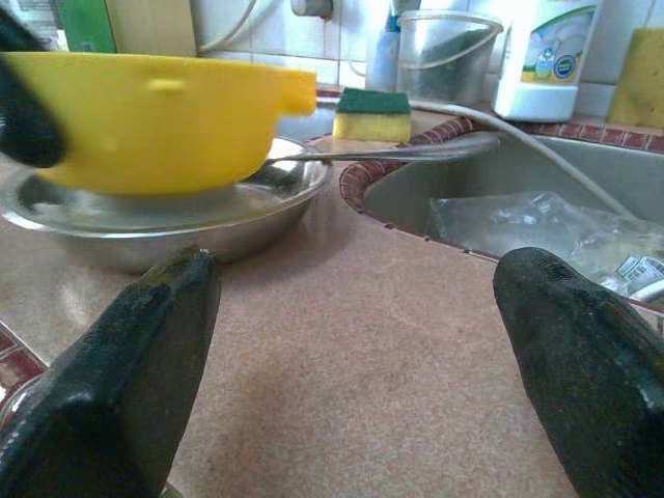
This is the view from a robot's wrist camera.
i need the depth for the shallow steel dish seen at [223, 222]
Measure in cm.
The shallow steel dish seen at [223, 222] sits about 15.5 cm away.
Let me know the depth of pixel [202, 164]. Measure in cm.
Looks like 15.4 cm.
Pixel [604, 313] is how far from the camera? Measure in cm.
Looks like 6.6 cm.
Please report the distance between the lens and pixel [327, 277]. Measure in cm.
Roughly 17.2 cm.
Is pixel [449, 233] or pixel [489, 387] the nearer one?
Pixel [489, 387].
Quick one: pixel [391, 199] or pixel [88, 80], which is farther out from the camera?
It's pixel [391, 199].
